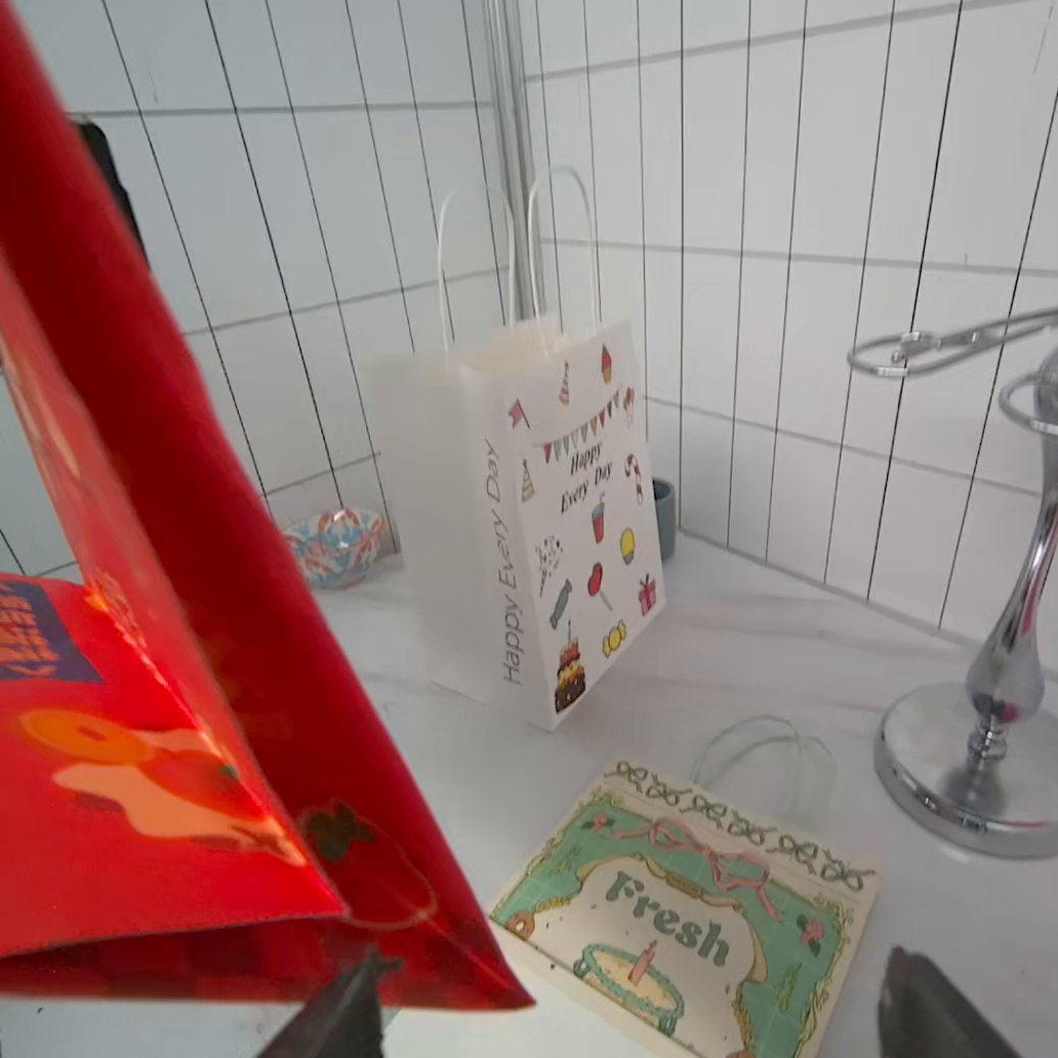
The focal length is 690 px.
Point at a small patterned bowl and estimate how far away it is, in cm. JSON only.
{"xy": [337, 543], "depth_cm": 78.2}
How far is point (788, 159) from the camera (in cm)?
60.9
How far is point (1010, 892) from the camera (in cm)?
43.0
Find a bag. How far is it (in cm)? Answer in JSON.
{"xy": [515, 419], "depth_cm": 45.3}
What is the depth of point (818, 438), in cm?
69.5
